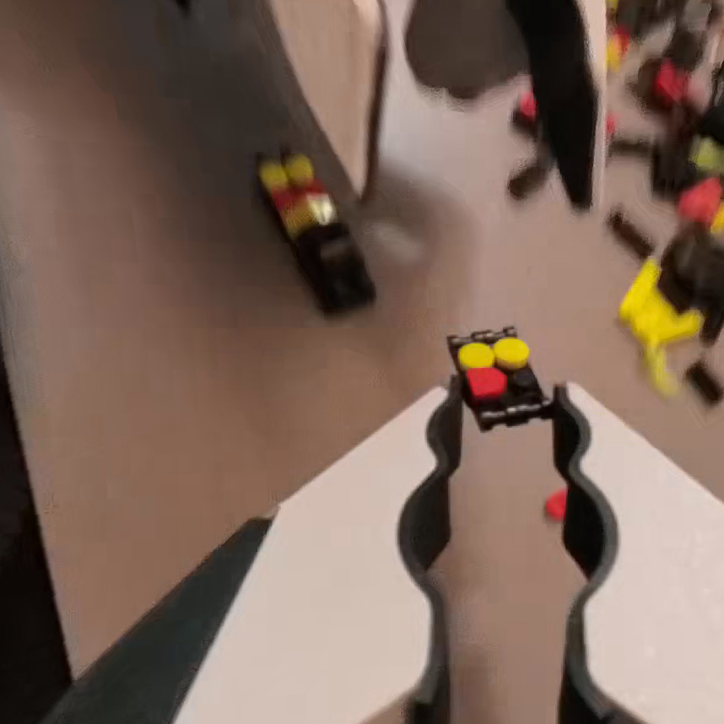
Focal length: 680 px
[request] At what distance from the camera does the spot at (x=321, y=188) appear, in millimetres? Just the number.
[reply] 223
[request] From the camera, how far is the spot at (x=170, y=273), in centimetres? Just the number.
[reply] 21.6
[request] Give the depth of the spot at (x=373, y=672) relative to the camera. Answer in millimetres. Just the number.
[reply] 70
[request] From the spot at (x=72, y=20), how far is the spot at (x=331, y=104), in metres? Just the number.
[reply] 0.166
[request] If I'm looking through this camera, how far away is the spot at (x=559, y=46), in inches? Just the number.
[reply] 5.7
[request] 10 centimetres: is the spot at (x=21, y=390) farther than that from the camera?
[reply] Yes
